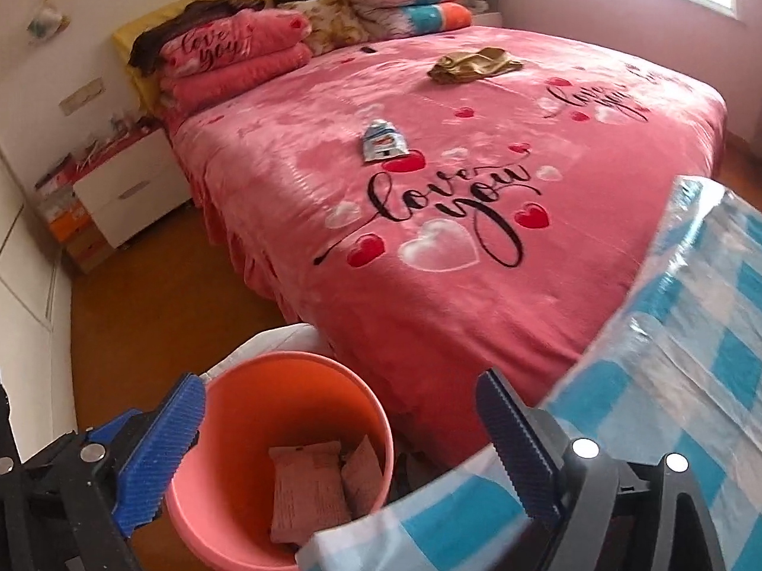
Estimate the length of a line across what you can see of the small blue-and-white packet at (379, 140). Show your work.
True span ≈ 8.2 cm
Edges: (362, 145), (402, 134)
Apparent span = √((402 - 362)² + (145 - 134)²) = 41 px
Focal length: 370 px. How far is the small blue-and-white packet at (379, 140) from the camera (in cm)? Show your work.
Depth = focal length · true span / apparent span = 370 · 8.2 / 41 = 74.0 cm
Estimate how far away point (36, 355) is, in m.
0.941
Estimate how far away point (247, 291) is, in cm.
120.8
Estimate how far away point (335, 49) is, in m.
1.582
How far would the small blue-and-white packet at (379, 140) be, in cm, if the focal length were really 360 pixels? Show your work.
Depth = focal length · true span / apparent span = 360 · 8.2 / 41 = 72.0 cm
